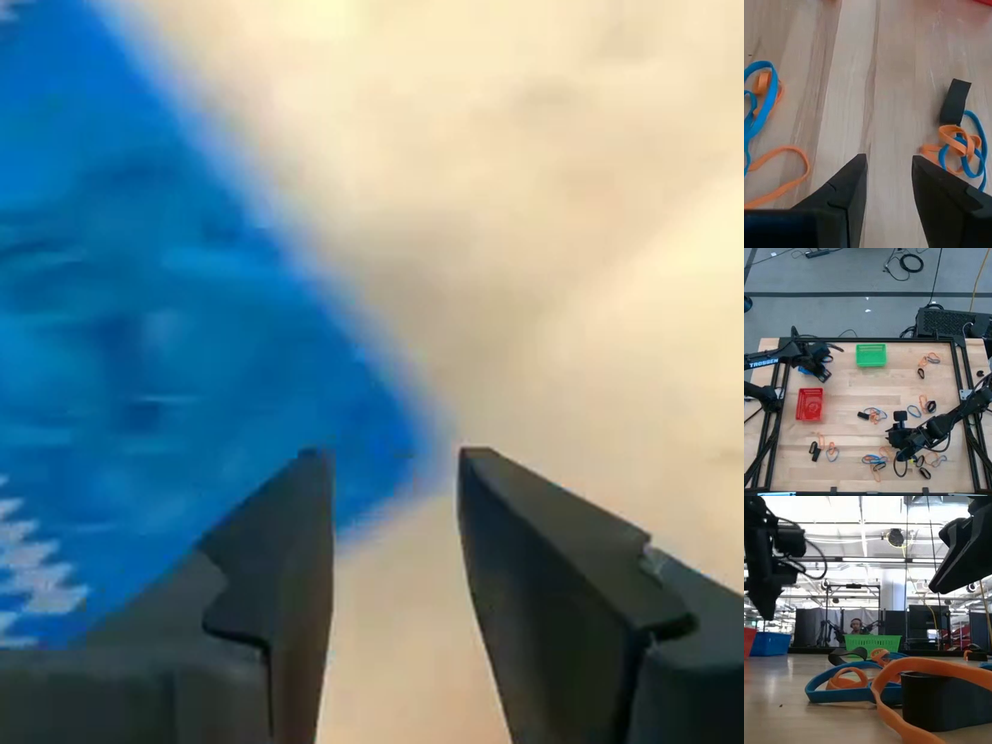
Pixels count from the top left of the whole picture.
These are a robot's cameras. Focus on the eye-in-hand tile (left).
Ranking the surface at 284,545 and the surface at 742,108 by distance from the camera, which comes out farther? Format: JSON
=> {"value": "surface at 742,108"}
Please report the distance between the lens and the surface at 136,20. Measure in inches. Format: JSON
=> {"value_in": 7.3}
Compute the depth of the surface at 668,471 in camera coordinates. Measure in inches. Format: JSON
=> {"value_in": 7.6}
